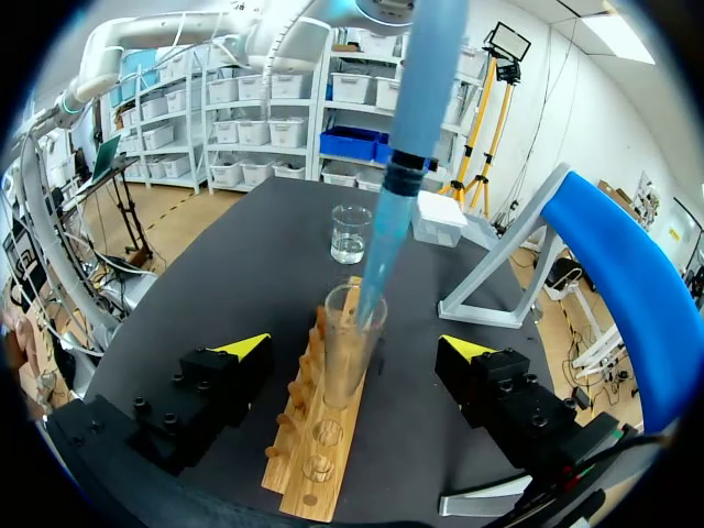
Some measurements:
distance from camera to the rack at [319, 440]?
(1) 123 millimetres
(2) 200 millimetres
(3) 326 millimetres

(1)

Which of the white tip box at [440, 217] and point [365, 404] is the camera farther from?
(1) point [365, 404]
(2) the white tip box at [440, 217]

(2)

how far past point [491, 114] is point [516, 209], depth-wise
(1) 534 millimetres
(2) 259 millimetres
(3) 181 millimetres
(4) 372 millimetres

(1)

how far away is point [386, 119] from the camera in this shot
(1) 4014 millimetres
(2) 1916 millimetres
(3) 436 millimetres
(4) 914 millimetres

(2)

